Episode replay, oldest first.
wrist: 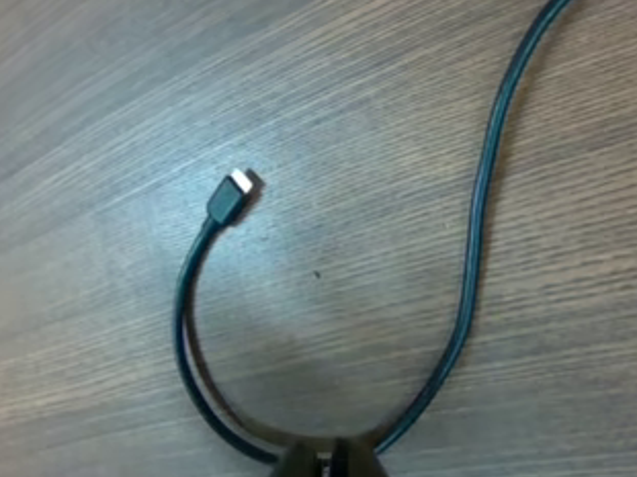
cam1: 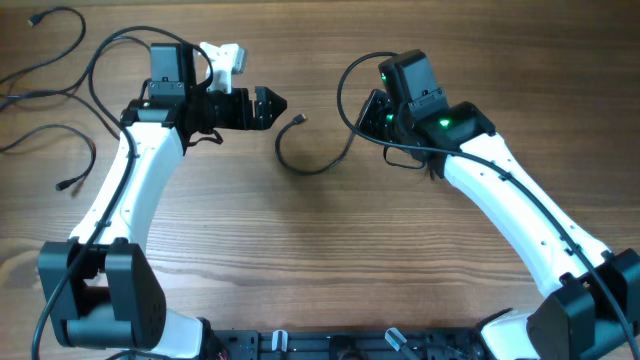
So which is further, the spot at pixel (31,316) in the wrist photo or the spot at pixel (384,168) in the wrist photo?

The spot at pixel (31,316) in the wrist photo

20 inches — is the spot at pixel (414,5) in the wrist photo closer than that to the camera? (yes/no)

Yes

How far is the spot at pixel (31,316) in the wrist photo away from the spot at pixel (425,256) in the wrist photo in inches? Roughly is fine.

10 inches

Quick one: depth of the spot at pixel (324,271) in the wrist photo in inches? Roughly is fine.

12 inches

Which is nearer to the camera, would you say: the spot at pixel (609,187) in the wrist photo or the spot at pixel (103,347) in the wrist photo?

The spot at pixel (609,187) in the wrist photo

